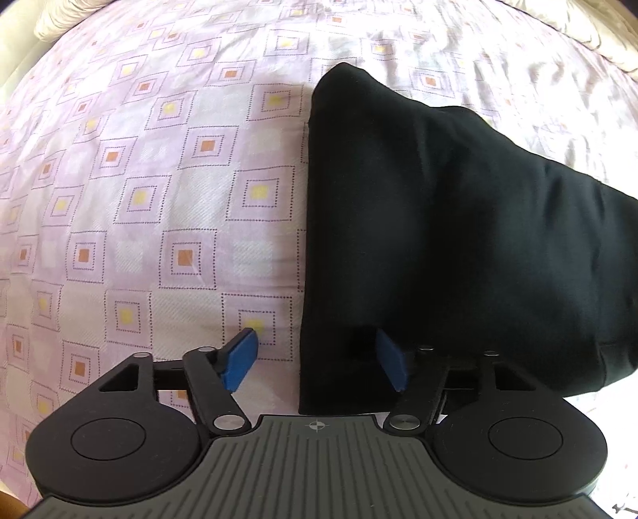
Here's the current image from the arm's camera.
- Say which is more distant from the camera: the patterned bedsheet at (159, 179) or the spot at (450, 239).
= patterned bedsheet
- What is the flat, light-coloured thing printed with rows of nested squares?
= It looks like a patterned bedsheet.
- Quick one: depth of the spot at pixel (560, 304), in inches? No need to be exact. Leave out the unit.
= 6
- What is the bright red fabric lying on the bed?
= The fabric lying on the bed is black, not red.
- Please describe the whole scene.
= A piece of smooth black fabric lies folded on a bed covered with a pale sheet with purple, yellow and orange squares. A dark gripper with two blue-tipped fingers reaches in from the bottom of the view.
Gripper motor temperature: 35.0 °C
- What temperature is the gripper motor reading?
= The gripper motor reads 35.0 °C.
